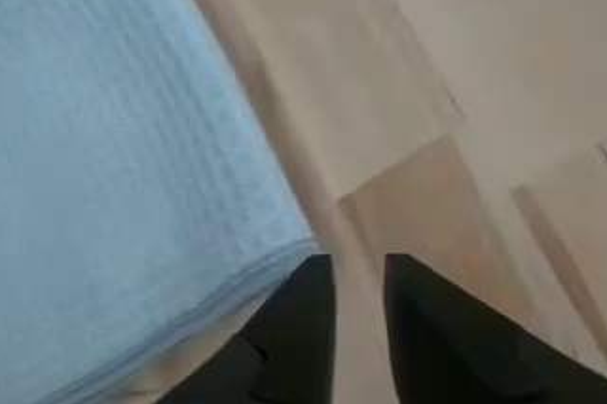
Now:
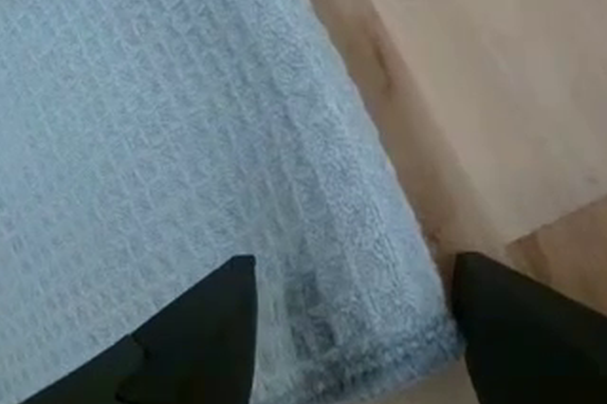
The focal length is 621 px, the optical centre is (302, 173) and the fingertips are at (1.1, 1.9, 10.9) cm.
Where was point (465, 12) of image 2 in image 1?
[316, 66]
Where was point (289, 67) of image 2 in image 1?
[210, 93]
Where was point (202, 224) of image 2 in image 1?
[145, 196]
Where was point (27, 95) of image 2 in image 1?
[0, 109]
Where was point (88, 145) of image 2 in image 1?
[52, 146]
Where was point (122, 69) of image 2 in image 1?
[85, 91]
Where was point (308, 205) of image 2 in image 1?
[222, 178]
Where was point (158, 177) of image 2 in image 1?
[110, 166]
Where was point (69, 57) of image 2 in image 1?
[41, 81]
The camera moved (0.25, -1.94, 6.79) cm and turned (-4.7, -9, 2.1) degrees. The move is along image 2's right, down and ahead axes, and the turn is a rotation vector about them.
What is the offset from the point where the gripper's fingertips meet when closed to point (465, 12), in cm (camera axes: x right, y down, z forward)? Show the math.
In image 1: (316, 66)
Lens distortion: small
Without the rotation = (316, 66) rotated by (4.7, 9, -2.1) degrees = (411, 8)
Parallax in x = 411 - 465 = -54 px
Pixels from centre = 411 - 302 = 109 px
Depth = (focal length * move right - pixels from centre * move ahead) / parallax = (621 * 0.25 - 109 * 6.79) / (-54) = (155.25 - 740.11) / (-54) = -584.86 / (-54) = 10.8 cm
Right of the camera = (x - centre x) * depth / focal length = (465 - 302) * 10.8 / 621 = 2.8 cm
Down from the camera = (y - centre y) * depth / focal length = (12 - 173) * 10.8 / 621 = -2.8 cm
Offset = (right, down, depth) - fingertips = (2.8, -2.8, 10.8) - (1.1, 1.9, 10.9) = (1.7, -4.7, -0.1) cm
Between the fingers? no
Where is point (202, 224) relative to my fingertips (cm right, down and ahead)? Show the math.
In image 1: (145, 196)
Lens distortion: small
Without the rotation = (145, 196) rotated by (4.7, 9, -2.1) degrees = (246, 149)
Parallax in y = 149 - 224 = -75 px
Pixels from centre = 149 - 173 = -24 px
Depth = (focal length * move down - pixels from centre * move ahead) / parallax = (621 * (-1.94) - (-24) * 6.79) / (-75) = (-1204.74 - (-162.96)) / (-75) = -1041.78 / (-75) = 13.9 cm
Right of the camera = (x - centre x) * depth / focal length = (202 - 302) * 13.9 / 621 = -2.2 cm
Down from the camera = (y - centre y) * depth / focal length = (224 - 173) * 13.9 / 621 = 1.1 cm
Offset = (right, down, depth) - fingertips = (-2.2, 1.1, 13.9) - (1.1, 1.9, 10.9) = (-3.3, -0.8, 3.0) cm
Between the fingers? no
